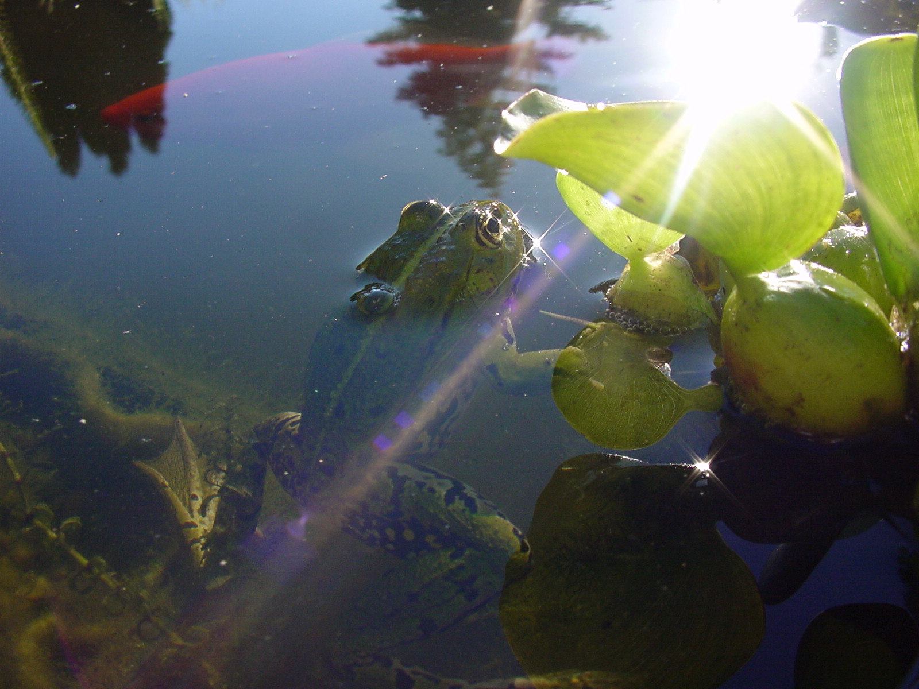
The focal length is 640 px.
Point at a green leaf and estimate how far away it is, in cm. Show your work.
Position in the image: (705, 173)
Edges: (498, 148), (840, 203)
Size in pixels = √((840 − 498)² + (203 − 148)²) = 346 px
Real size ≈ 6.5 cm
Distance from the camera = focal length × real size ÷ size in pixels = 640 × 6.5 ÷ 346 = 12.0 cm
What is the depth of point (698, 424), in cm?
17.4
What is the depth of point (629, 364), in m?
0.176
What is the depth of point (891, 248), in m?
0.136
